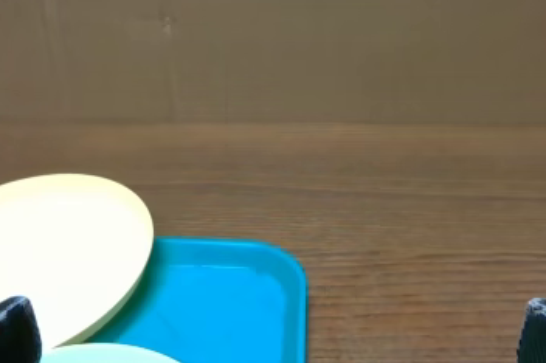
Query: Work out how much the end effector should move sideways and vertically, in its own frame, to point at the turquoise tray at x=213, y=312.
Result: Left: 44 millimetres; down: 176 millimetres
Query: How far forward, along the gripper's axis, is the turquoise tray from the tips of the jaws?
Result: Approx. 189 millimetres
